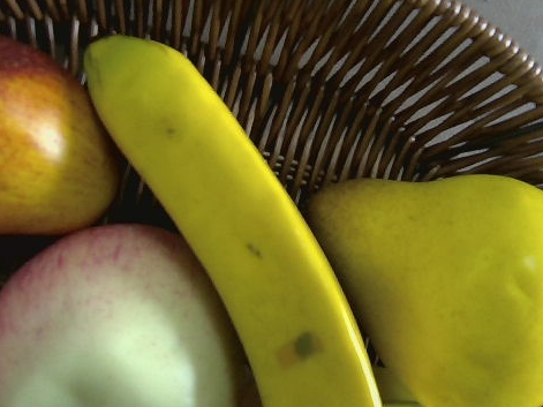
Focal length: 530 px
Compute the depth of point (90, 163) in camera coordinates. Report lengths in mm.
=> 145 mm
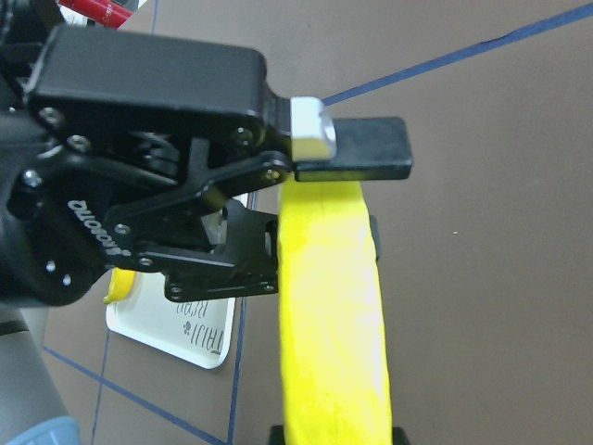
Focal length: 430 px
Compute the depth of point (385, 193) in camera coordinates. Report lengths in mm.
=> 400 mm
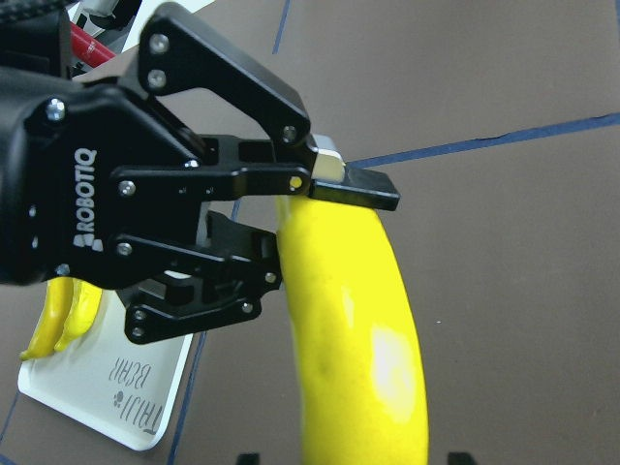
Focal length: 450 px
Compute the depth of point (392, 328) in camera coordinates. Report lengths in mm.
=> 137 mm
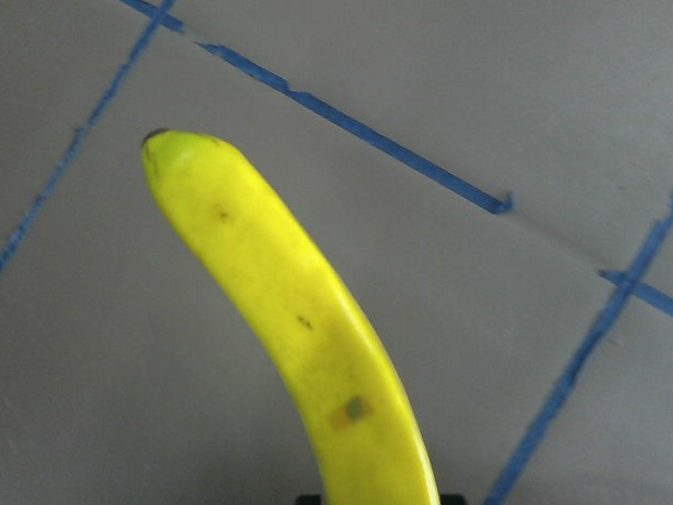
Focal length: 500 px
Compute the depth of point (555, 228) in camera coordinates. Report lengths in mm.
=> 335 mm
